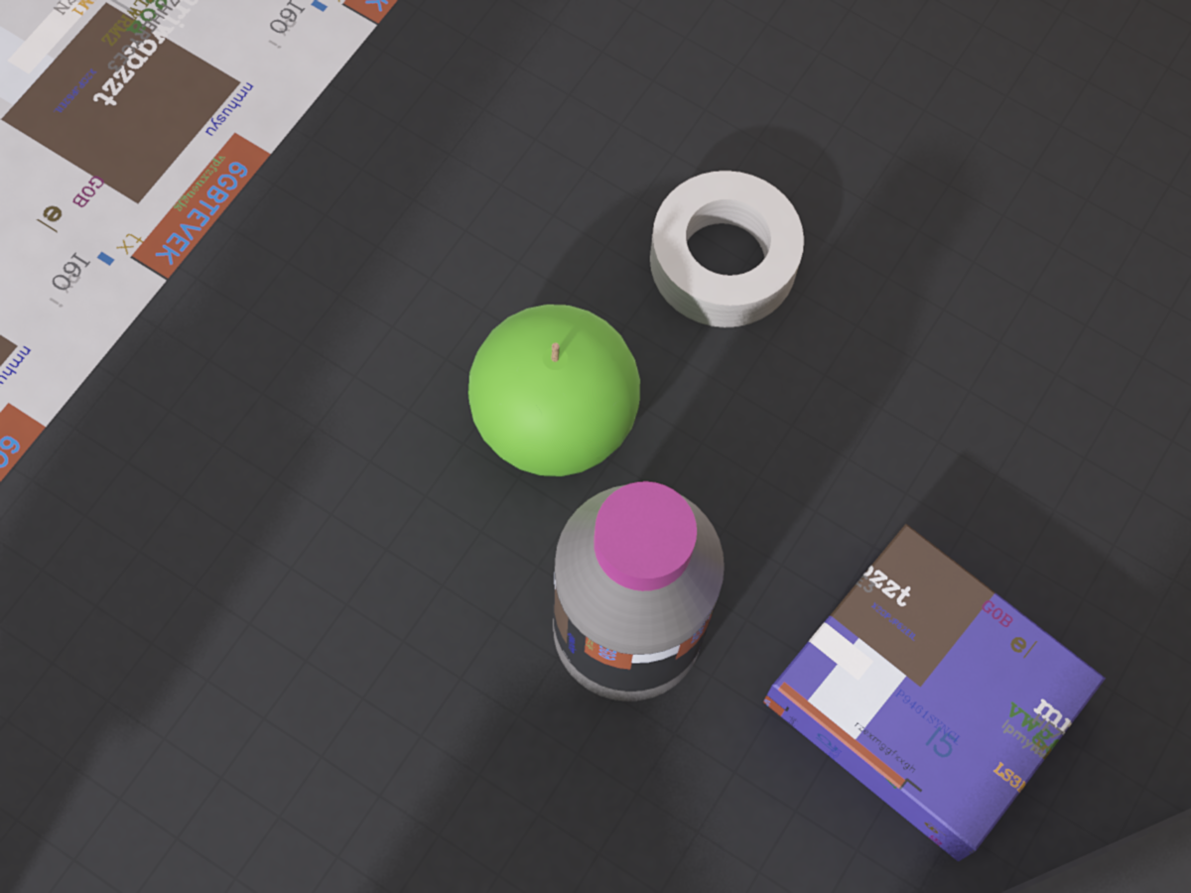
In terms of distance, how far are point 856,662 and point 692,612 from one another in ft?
0.265

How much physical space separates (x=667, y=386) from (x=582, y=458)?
0.206ft

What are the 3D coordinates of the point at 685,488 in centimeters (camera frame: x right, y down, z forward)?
(3.3, 1.5, 64.0)

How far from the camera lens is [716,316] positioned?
0.655 metres

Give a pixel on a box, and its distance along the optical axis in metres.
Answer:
[934, 693], 0.588 metres

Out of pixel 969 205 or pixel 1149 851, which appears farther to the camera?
pixel 969 205

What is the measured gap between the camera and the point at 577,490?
0.638 m

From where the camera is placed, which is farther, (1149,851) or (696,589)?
(1149,851)

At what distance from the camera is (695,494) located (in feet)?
2.097

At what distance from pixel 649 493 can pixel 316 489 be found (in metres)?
0.163

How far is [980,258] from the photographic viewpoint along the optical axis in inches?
26.67

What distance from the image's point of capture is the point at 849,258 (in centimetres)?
67.6

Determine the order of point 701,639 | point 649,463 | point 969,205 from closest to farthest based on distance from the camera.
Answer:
1. point 701,639
2. point 649,463
3. point 969,205

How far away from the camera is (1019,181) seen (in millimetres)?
690

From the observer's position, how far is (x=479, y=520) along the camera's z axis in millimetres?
633

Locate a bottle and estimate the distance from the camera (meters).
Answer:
(634, 590), 0.526 meters

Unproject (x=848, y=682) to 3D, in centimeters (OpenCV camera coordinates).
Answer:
(8.4, 7.9, 58.9)

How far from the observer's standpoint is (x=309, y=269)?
66.7 centimetres

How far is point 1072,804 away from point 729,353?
202mm
